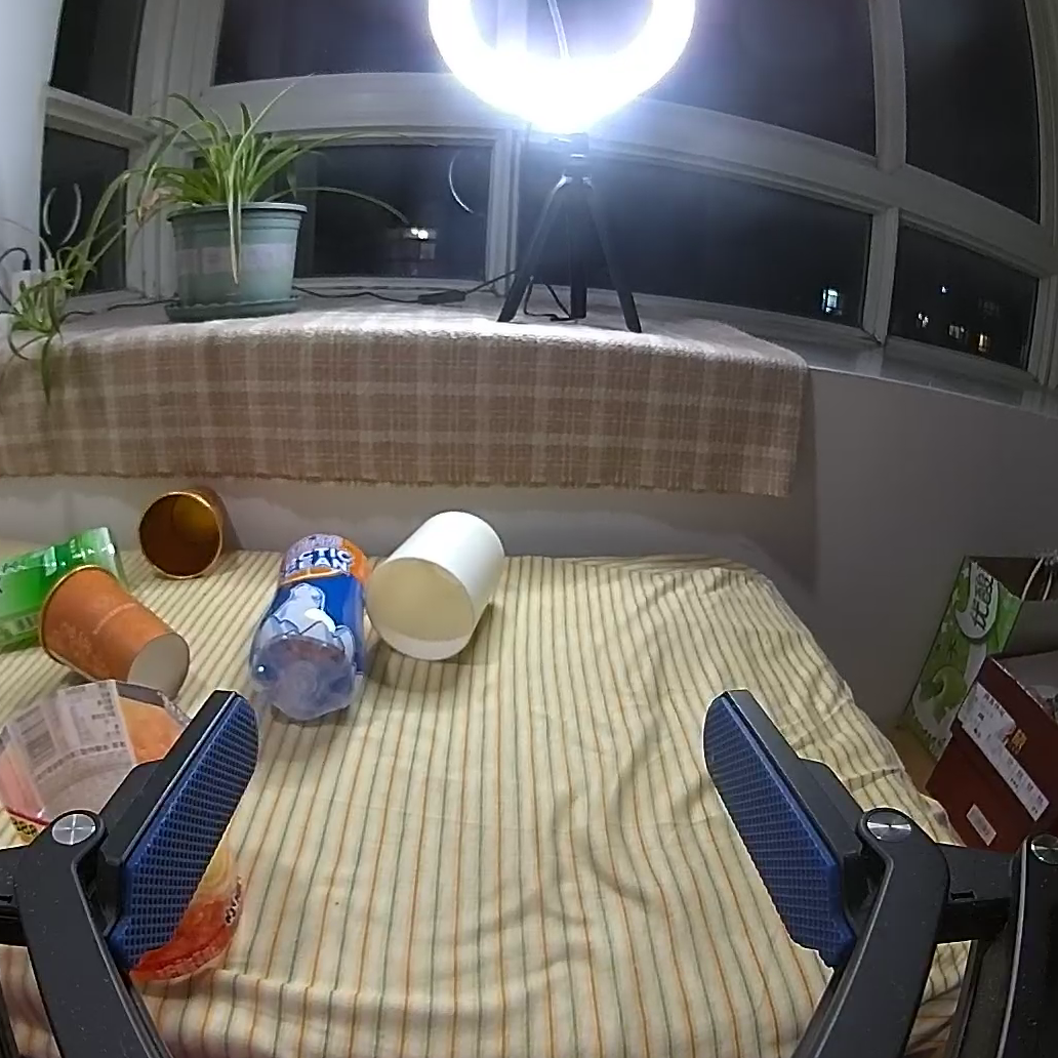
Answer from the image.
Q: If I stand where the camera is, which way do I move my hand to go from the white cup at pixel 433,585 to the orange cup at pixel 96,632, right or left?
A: left
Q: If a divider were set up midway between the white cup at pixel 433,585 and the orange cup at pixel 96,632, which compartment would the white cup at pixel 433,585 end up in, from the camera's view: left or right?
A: right
